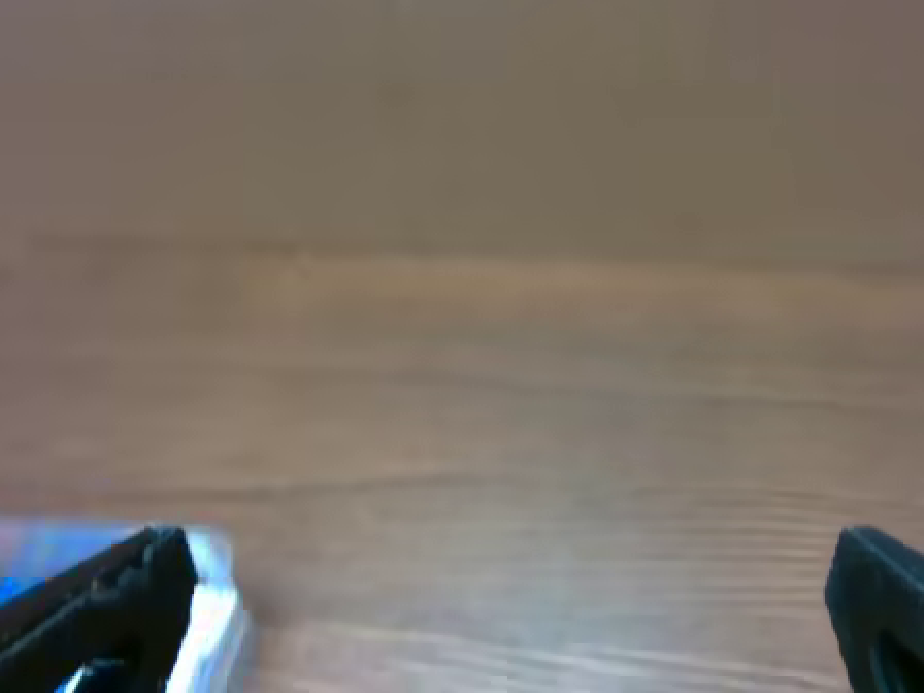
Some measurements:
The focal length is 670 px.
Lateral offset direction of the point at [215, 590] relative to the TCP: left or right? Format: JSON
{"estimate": "left"}
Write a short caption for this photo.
Gripper over a wooden surface
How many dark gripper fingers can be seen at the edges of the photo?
Two dark gripper fingers can be seen.
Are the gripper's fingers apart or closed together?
Apart
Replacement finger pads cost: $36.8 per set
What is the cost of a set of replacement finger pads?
A set of replacement finger pads costs $36.8.
